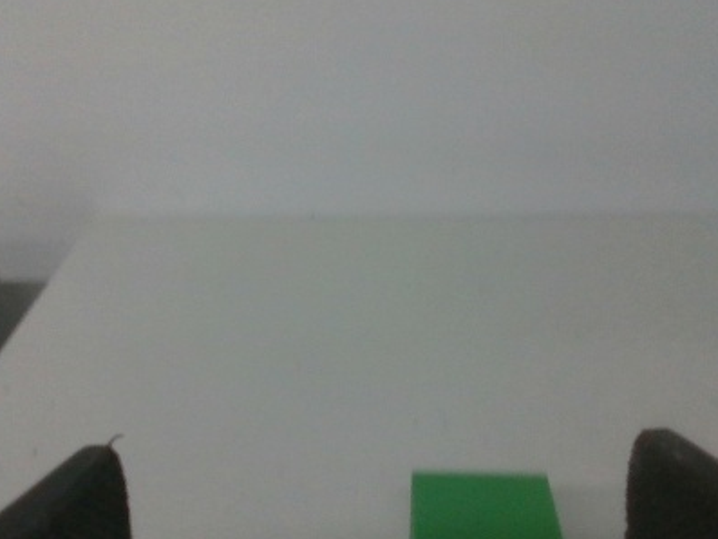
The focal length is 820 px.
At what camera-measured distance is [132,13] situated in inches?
22.82

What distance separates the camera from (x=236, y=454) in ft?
1.31

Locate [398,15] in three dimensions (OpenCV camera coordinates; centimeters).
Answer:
(2.8, -17.9, 58.3)

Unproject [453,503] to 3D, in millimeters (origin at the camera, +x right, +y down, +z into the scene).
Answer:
(34, 86, 299)

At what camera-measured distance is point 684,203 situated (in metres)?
0.66

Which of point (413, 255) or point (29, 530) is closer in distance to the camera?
point (29, 530)

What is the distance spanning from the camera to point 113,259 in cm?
58.7

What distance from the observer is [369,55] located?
1.955ft

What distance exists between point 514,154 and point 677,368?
0.23 m

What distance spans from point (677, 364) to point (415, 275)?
0.18m

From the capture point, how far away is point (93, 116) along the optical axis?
24.20 inches

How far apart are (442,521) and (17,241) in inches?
19.42

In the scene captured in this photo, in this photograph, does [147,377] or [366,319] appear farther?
[366,319]

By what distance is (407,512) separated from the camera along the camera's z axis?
1.188ft

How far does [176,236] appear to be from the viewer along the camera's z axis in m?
0.62

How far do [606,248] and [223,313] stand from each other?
284 millimetres

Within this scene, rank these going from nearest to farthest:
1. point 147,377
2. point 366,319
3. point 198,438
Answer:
point 198,438, point 147,377, point 366,319

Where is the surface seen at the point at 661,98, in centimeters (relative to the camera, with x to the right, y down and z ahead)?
(22.4, -12.7, 61.7)

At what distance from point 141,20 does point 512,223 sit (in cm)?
31.2

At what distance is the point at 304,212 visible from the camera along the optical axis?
65.3 cm

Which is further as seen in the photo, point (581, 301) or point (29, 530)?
point (581, 301)

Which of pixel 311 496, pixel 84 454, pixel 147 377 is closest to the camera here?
pixel 84 454

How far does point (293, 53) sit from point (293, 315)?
20.1 centimetres
